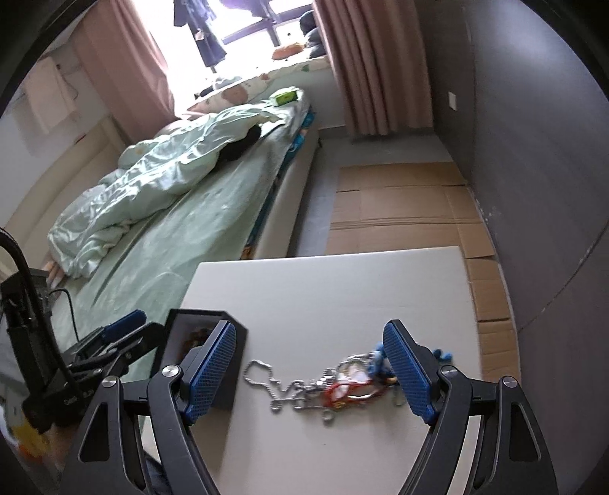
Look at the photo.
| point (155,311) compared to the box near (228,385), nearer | The box near (228,385). |
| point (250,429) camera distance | 0.212 metres. |
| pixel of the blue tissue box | Not found. |
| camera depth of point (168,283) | 0.407 metres. |
